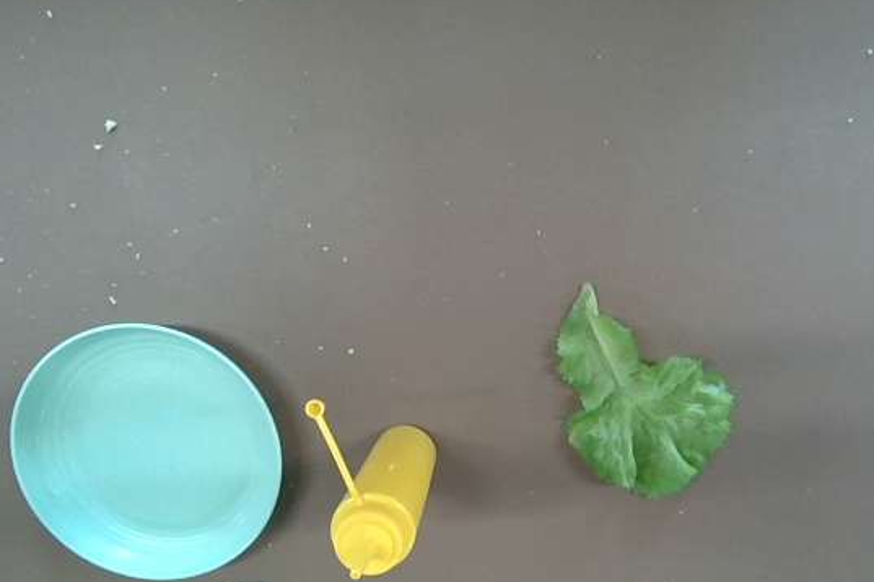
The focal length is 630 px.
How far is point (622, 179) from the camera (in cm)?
44.9
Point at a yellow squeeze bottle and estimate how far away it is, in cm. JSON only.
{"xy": [376, 517], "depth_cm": 34.0}
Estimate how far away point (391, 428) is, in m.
0.477
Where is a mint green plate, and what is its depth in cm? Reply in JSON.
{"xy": [145, 447], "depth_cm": 47.9}
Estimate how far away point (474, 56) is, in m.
0.431
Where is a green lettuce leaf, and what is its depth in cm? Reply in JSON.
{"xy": [648, 426], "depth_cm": 47.4}
